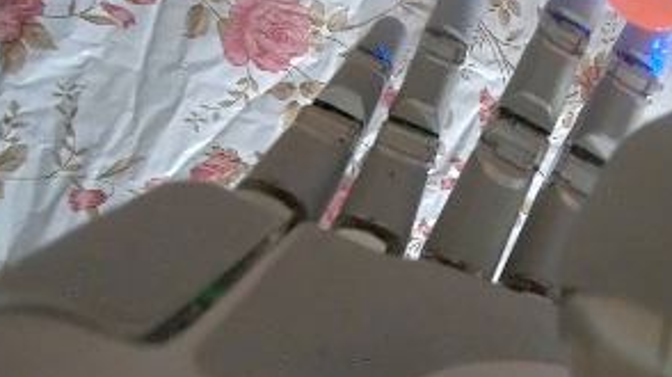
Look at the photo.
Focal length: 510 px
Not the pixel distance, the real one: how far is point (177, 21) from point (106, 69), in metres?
About 0.067 m
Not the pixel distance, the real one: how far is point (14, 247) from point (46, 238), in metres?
About 0.021 m
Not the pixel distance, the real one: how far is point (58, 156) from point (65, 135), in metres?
About 0.016 m
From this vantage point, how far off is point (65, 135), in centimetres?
About 50.2 cm
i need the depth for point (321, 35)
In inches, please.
About 20.9 in
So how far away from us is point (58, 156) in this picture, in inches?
About 19.8 in
